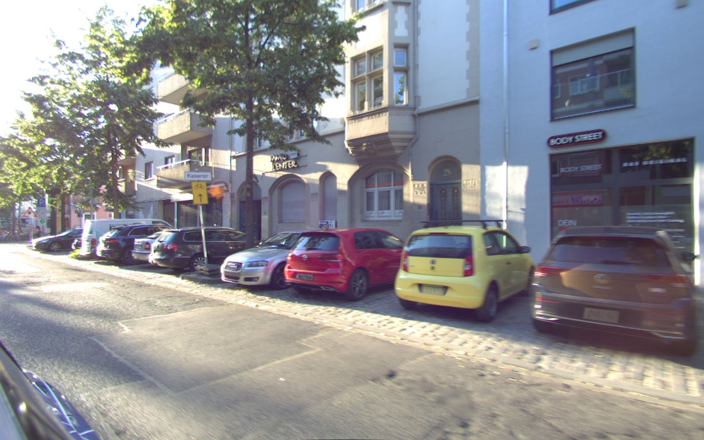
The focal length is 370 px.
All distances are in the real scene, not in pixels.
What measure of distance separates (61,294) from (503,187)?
12.0 m

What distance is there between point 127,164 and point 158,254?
2571 cm

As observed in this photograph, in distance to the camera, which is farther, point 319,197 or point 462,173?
point 319,197

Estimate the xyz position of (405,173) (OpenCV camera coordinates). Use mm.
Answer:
(2211, -1660, 13751)

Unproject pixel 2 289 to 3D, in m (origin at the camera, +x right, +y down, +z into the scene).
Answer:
(-8.75, 1.74, 9.31)

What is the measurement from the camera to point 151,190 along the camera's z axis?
28.7 m

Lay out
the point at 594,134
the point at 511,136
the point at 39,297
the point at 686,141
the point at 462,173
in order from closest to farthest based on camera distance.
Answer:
the point at 39,297 < the point at 686,141 < the point at 594,134 < the point at 511,136 < the point at 462,173

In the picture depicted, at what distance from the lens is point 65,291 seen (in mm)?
8938

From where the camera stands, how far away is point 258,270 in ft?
27.4

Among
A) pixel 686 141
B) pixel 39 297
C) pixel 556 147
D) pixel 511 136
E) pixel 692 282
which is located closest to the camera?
pixel 692 282

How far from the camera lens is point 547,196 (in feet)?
34.2

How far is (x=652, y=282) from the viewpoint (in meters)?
3.95

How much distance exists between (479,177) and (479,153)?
75 centimetres

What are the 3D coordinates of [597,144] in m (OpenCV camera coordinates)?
(6.63, -1.91, 9.66)

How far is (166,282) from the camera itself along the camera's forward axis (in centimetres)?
1054

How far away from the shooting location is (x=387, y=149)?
44.7 ft

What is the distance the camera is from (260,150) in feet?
64.9

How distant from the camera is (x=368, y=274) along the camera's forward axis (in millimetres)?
7509

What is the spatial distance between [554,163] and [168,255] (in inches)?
465

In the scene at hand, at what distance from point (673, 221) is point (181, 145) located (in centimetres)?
2598

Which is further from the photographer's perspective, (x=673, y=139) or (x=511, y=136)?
(x=511, y=136)

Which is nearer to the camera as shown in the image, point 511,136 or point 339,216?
point 511,136

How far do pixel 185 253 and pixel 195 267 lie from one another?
563 mm
